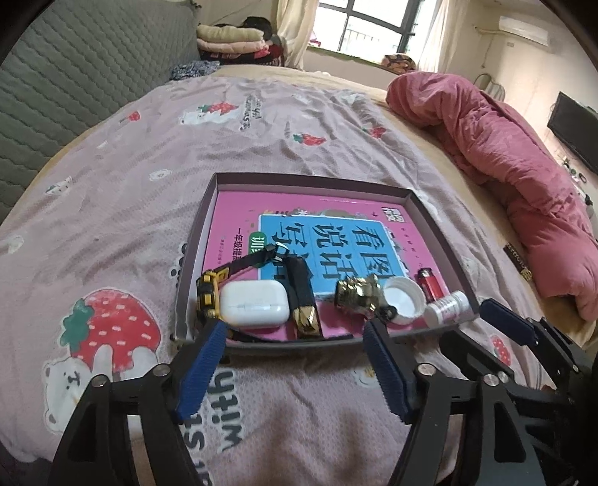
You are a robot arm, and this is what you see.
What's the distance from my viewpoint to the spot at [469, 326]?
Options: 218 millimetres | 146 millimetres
218 millimetres
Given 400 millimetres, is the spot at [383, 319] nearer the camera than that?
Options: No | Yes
Yes
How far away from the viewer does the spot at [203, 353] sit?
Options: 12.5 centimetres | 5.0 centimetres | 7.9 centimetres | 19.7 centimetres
7.9 centimetres
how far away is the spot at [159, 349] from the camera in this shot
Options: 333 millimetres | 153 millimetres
153 millimetres
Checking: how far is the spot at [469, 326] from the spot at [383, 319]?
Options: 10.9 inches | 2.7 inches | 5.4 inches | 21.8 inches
5.4 inches
